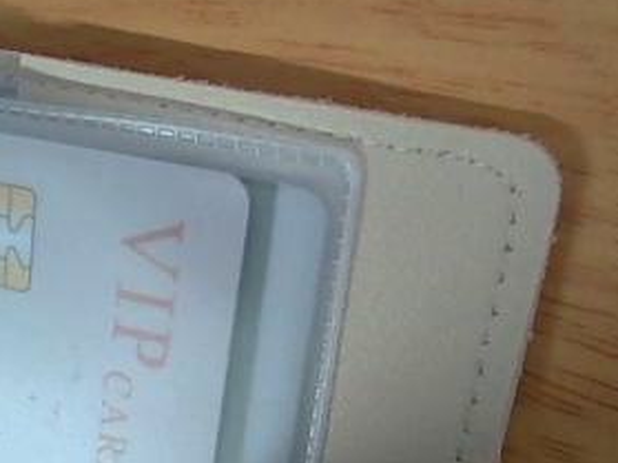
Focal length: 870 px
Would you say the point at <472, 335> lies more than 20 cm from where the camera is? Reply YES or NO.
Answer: NO
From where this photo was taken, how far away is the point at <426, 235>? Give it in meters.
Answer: I'd estimate 0.081 m.
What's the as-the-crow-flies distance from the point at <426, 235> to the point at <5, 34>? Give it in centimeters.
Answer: Roughly 5.8 cm.
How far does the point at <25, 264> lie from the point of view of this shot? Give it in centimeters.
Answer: That's 9.0 cm.
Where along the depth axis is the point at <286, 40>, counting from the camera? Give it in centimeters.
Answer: The camera is 8.9 cm from the point at <286, 40>.
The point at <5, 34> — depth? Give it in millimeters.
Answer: Close to 104 mm.
